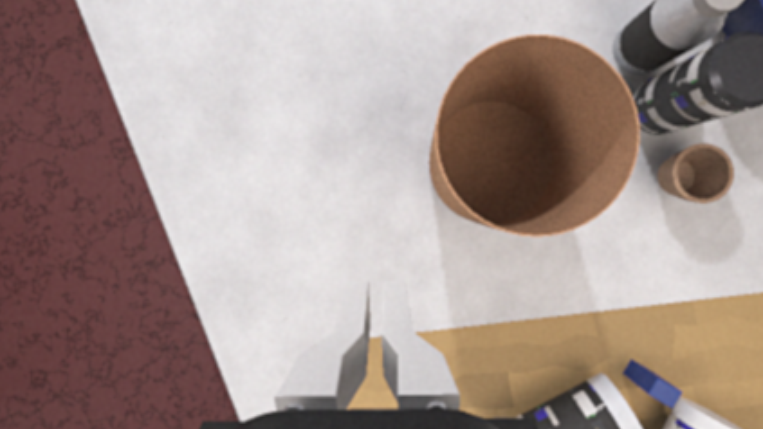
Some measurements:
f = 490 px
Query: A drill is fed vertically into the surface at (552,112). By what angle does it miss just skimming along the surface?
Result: 0°
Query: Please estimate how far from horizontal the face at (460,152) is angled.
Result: 0°
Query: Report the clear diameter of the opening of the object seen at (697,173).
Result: 4.5 cm
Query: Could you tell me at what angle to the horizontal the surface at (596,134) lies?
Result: 90°
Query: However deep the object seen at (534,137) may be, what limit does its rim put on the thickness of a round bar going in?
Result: 11.7 cm
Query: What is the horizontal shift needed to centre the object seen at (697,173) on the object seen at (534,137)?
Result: 17.7 cm
